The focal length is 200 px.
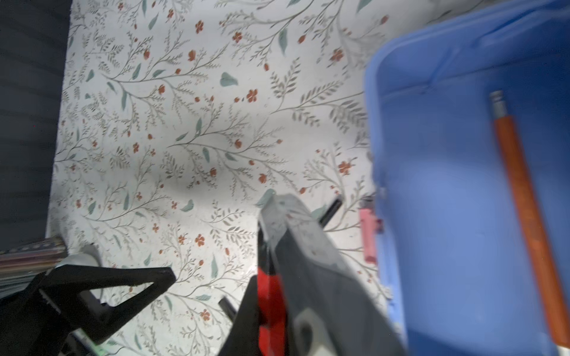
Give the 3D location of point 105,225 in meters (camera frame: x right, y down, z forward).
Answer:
(-0.319, 0.091, 0.377)

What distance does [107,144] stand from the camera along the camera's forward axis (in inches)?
15.00

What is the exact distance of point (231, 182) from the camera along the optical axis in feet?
0.875

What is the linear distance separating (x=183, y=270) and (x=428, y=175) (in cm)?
32.5

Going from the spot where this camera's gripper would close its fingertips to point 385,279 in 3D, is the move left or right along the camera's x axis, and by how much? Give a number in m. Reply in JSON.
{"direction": "right", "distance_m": 0.073}

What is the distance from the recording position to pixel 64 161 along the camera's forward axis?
0.445 metres

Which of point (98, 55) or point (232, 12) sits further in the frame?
point (98, 55)

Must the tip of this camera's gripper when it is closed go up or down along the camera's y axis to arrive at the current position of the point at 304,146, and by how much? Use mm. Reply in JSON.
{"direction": "up", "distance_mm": 80}

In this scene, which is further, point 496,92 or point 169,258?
point 169,258

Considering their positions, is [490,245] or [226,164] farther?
[226,164]

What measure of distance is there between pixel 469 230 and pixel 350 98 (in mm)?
151

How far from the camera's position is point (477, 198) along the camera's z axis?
0.165 meters

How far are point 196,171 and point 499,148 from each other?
1.054 feet

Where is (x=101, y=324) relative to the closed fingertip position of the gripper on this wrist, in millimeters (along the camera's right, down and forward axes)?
(-133, 59, 60)

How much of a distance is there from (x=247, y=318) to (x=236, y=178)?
205 mm

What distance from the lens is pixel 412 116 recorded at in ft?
0.605

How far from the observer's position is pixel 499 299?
15.8 cm

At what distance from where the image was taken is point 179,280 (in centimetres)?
29.9

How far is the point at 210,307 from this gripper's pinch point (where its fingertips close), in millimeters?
235

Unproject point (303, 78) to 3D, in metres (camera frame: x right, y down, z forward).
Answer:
(0.034, -0.103, 0.230)

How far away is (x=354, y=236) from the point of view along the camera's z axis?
20.5 cm

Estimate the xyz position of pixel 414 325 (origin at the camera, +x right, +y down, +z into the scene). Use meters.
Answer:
(0.127, 0.129, 0.180)

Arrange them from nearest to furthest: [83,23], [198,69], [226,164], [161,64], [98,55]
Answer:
[226,164]
[198,69]
[161,64]
[98,55]
[83,23]

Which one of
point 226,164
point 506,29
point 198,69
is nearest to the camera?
point 506,29

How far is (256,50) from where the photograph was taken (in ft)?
0.841

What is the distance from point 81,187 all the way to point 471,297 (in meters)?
0.620
